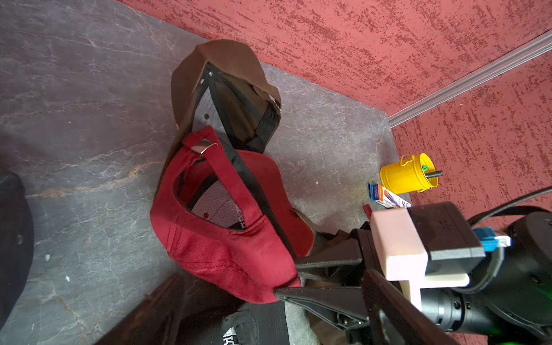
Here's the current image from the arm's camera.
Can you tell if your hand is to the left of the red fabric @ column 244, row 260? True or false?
False.
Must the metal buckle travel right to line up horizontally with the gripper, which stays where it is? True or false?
True.
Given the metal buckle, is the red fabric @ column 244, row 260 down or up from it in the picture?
Down.
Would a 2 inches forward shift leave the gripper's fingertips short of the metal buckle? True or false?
True.
